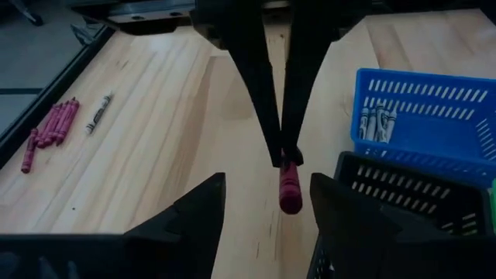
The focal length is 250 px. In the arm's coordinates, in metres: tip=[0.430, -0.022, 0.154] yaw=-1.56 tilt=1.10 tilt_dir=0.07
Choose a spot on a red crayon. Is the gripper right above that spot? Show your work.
Red crayon: pixel (32, 146)
Spot straight below the gripper: (272, 185)
Offset right in the image ≈ -0.340 m
Offset up in the image ≈ 0.175 m
Image right, in the arm's axes = (cos(yaw), sin(yaw)) = (cos(-1.56), sin(-1.56)) = (0.011, -1.000)
Image up, in the arm's axes = (-sin(yaw), cos(yaw)) = (1.000, 0.011)
Move = offset right × image right + offset up × image up = -0.340 × (0.011, -1.000) + 0.175 × (1.000, 0.011) = (0.171, 0.342) m
Target = tip + move = (0.430, -0.022) + (0.171, 0.342) = (0.601, 0.320) m
Length of the move = √(0.171² + 0.342²) = 0.382 m
Lined up (within 0.02 m)? 0.382 ≥ 0.02, so no
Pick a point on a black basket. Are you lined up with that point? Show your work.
Black basket: pixel (452, 204)
Spot straight below the gripper: (272, 185)
Offset right in the image ≈ 0.151 m
Offset up in the image ≈ 0.044 m, after correcting for the viewing angle (in raw pixels, the point is below the landing spot)
Image right, in the arm's axes = (cos(yaw), sin(yaw)) = (cos(-1.56), sin(-1.56)) = (0.011, -1.000)
Image up, in the arm's axes = (-sin(yaw), cos(yaw)) = (1.000, 0.011)
Move = offset right × image right + offset up × image up = 0.151 × (0.011, -1.000) + 0.044 × (1.000, 0.011) = (0.046, -0.151) m
Target = tip + move = (0.430, -0.022) + (0.046, -0.151) = (0.476, -0.173) m
Length of the move = √(0.046² + (-0.151)²) = 0.158 m
Lined up (within 0.02 m)? 0.158 ≥ 0.02, so no
